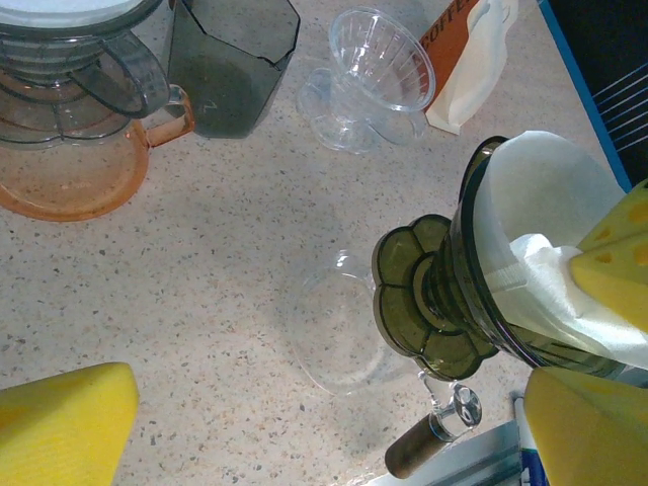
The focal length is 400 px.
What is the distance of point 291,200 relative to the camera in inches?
13.41

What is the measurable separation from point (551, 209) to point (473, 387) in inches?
9.28

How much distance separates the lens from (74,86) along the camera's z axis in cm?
19.5

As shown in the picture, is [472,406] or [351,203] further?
[351,203]

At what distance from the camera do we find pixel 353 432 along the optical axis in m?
0.297

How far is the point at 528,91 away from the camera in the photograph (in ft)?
1.950

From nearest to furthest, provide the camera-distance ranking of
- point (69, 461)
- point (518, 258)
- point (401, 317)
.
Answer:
1. point (69, 461)
2. point (518, 258)
3. point (401, 317)

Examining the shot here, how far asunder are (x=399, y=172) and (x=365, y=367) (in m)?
0.202

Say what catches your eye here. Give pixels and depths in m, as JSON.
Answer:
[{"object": "green dripper", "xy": [446, 303], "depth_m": 0.196}]

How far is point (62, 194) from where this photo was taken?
0.261 m

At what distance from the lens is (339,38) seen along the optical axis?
0.324 m

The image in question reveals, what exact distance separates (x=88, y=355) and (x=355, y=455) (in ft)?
0.646

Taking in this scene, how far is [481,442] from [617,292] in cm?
27.4

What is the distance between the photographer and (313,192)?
35.4 cm

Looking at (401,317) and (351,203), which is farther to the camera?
(351,203)

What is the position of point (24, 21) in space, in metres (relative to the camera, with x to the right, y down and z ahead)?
(-0.096, -0.070, 0.125)

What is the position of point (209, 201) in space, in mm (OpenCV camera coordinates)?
(-90, -32, 307)

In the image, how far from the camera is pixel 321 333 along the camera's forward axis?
0.312 metres
